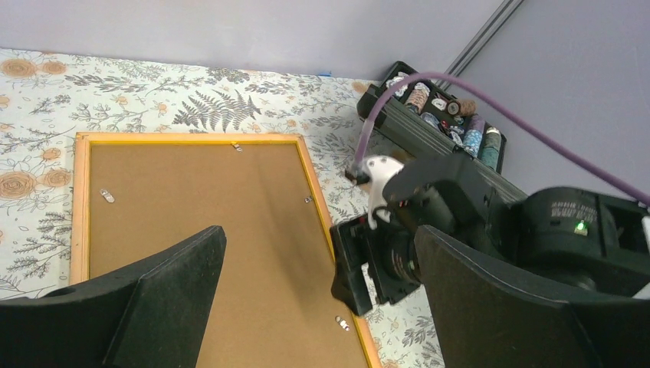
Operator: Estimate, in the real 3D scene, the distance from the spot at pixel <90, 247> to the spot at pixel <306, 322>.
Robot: ~28.0 cm
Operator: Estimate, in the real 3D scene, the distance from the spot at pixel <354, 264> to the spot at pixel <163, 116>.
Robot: ~39.4 cm
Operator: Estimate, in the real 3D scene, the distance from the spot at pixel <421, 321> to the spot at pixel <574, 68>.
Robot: ~60.7 cm
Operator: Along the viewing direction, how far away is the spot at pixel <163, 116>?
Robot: Roughly 52.7 cm from the viewpoint.
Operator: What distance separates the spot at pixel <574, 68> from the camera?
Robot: That's 67.5 cm.
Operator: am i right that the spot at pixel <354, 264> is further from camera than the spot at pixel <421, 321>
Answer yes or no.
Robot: No
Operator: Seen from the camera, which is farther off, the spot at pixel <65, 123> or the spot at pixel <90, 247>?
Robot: It's the spot at pixel <65, 123>.
